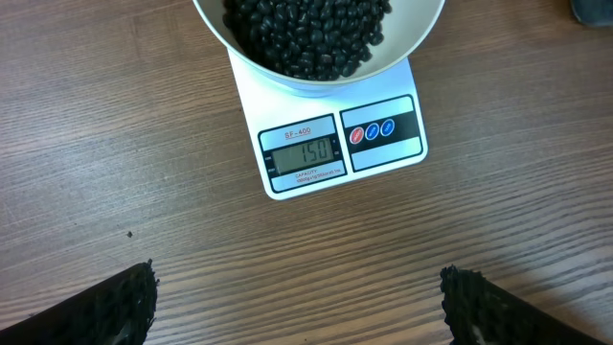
required lateral move for the white bowl at pixel (407, 23)	Right.
the scale at pixel (330, 139) L/R	Right.
gripper tip distance to the display at pixel (297, 157)	182 millimeters.
